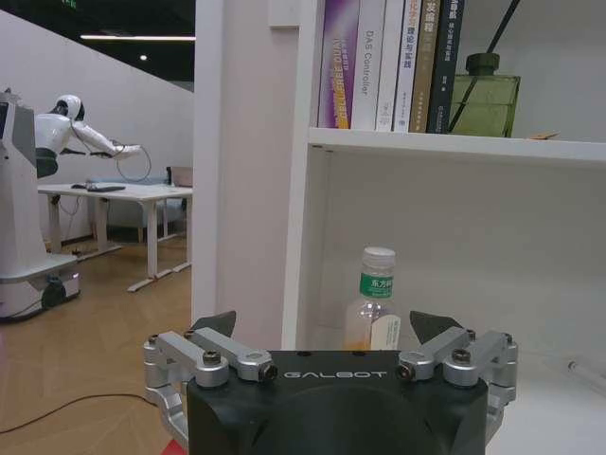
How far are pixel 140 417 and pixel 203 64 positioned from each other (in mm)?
1422

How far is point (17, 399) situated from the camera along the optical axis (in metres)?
1.563

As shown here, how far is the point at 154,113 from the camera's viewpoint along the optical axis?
5132mm

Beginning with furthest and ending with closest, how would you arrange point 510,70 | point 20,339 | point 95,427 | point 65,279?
point 65,279, point 20,339, point 95,427, point 510,70

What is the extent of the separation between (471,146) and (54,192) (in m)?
3.363

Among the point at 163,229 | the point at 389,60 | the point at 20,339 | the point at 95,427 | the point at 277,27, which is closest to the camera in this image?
the point at 389,60

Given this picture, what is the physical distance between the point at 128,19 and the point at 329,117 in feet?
22.166

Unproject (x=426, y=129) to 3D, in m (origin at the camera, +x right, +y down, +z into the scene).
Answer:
(0.150, -0.125, 0.453)

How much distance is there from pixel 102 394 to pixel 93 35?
18.873 feet

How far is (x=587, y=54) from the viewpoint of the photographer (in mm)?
568

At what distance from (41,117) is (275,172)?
2490 mm

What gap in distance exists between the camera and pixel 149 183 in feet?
13.074

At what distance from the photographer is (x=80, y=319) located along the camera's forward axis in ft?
7.559

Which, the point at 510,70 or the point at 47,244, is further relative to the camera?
the point at 47,244

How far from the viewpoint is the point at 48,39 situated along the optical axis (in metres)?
3.646

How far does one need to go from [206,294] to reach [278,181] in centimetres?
26.7

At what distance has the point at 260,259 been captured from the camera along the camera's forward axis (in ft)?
2.380

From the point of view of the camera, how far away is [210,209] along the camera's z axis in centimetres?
71.2

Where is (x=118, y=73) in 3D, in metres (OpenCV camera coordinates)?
(-2.253, -1.924, 4.505)

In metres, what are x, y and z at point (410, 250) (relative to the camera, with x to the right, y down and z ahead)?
(0.190, 0.034, 0.663)

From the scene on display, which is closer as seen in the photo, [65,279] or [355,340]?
[355,340]

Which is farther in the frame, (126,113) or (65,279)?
(126,113)

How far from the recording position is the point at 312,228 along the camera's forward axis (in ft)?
1.750
